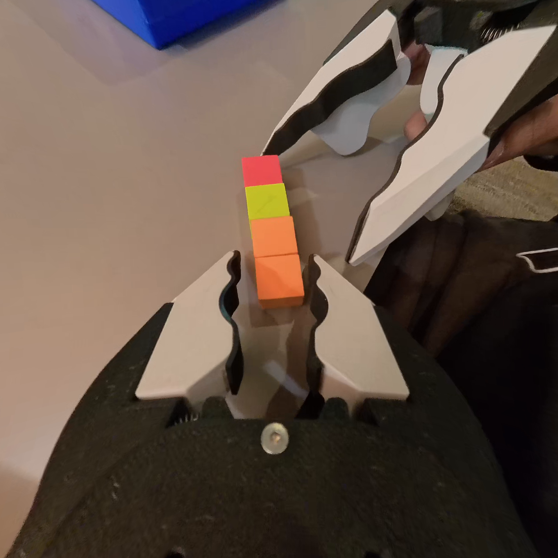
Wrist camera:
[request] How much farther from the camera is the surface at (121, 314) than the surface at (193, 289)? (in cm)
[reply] about 4.5 centimeters
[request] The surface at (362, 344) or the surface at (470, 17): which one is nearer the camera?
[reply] the surface at (362, 344)
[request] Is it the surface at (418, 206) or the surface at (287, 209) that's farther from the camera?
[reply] the surface at (287, 209)
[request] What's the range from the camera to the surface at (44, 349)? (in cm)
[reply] about 14.0 centimeters
